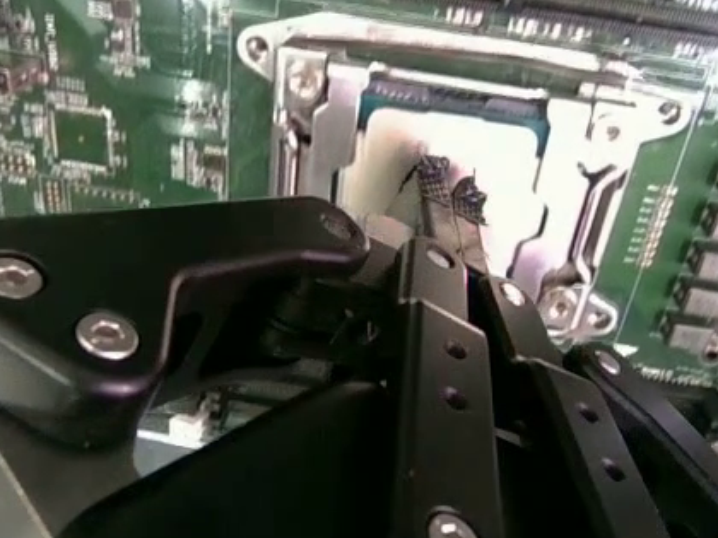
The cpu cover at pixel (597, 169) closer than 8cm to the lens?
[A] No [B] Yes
A
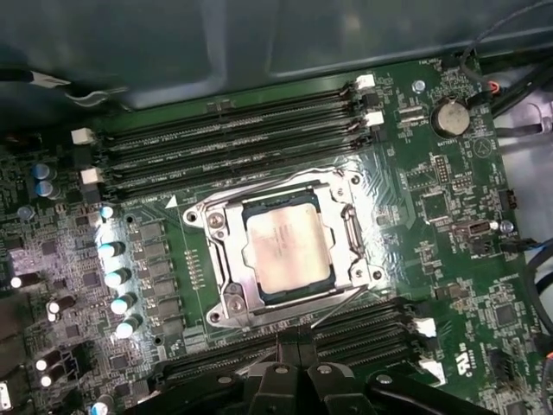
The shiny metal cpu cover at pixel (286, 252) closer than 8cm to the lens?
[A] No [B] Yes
A
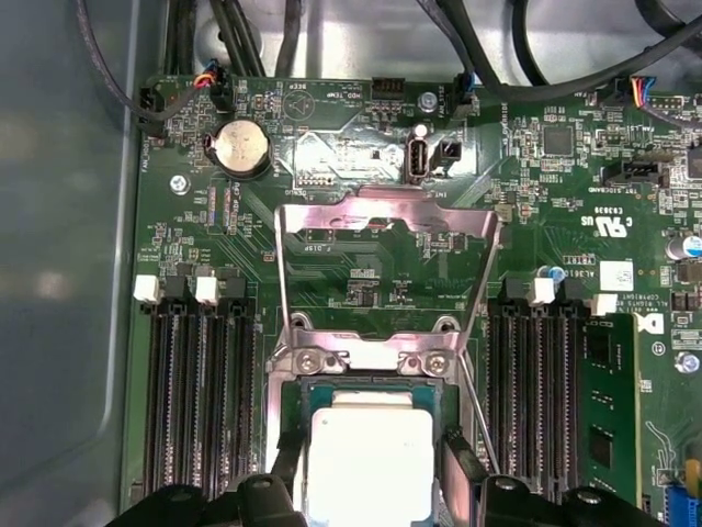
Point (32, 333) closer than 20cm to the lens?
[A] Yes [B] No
A
